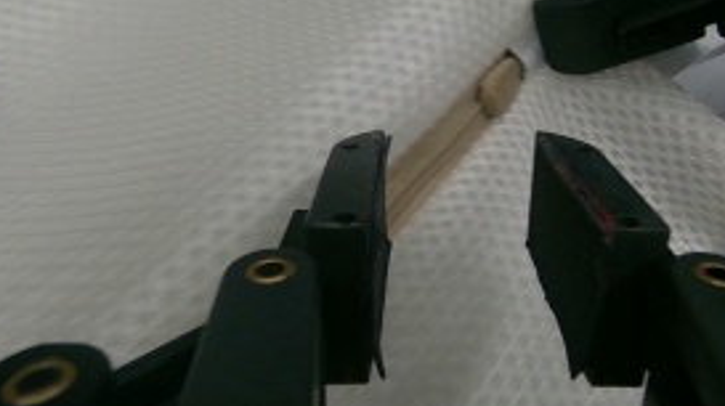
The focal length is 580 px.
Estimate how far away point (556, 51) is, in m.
0.150
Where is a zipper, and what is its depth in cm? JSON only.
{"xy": [444, 141], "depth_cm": 13.5}
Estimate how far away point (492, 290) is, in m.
0.119
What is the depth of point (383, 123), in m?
0.120
